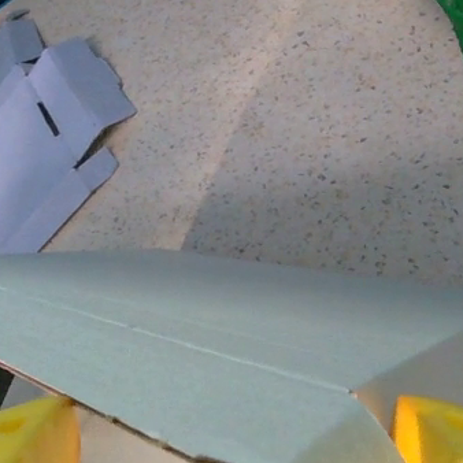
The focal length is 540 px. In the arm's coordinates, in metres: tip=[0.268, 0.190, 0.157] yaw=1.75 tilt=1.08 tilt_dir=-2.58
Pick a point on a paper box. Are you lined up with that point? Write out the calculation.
Paper box: at (237, 385)
Spot straight below the gripper: (233, 426)
Offset right in the image: about 0.005 m
Offset up in the image: about 0.005 m
Image right, in the arm's axes = (cos(yaw), sin(yaw)) = (cos(1.75), sin(1.75)) = (-0.178, 0.984)
Image up, in the arm's axes = (-sin(yaw), cos(yaw)) = (-0.984, -0.178)
Move = offset right * image right + offset up * image up = 0.005 * (-0.178, 0.984) + 0.005 * (-0.984, -0.178) = (-0.006, 0.004) m
Target = tip + move = (0.268, 0.190) + (-0.006, 0.004) = (0.262, 0.194) m
Length of the move = sqrt((-0.006)^2 + 0.004^2) = 0.007 m
Lined up (within 0.02 m)? 0.007 < 0.02, so yes
